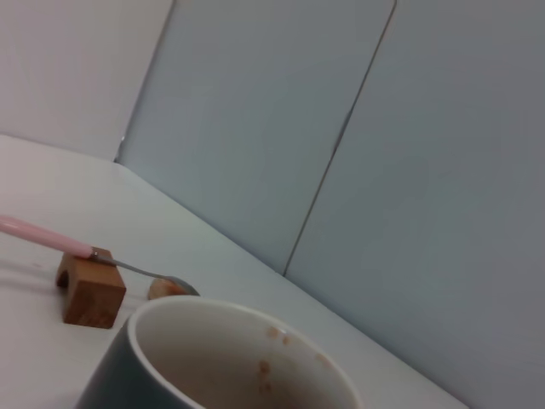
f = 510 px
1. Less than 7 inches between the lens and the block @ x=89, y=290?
No
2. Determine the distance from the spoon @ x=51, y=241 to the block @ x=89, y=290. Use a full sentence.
The vector from the spoon @ x=51, y=241 to the block @ x=89, y=290 has a length of 1.6 inches.
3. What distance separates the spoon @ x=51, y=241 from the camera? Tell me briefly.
From the lens, the spoon @ x=51, y=241 is about 12.5 inches away.
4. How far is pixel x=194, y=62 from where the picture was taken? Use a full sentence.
In this image, the depth of pixel x=194, y=62 is roughly 29.5 inches.
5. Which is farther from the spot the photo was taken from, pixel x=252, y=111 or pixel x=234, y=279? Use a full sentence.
Of pixel x=252, y=111 and pixel x=234, y=279, the one with the larger depth is pixel x=252, y=111.
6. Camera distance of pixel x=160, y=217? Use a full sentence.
The distance between the camera and pixel x=160, y=217 comes out to 24.6 inches.
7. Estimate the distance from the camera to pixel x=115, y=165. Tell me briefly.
Pixel x=115, y=165 appears at a camera distance of 31.9 inches.
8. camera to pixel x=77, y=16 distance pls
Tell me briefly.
The distance from the camera to pixel x=77, y=16 is 28.3 inches.
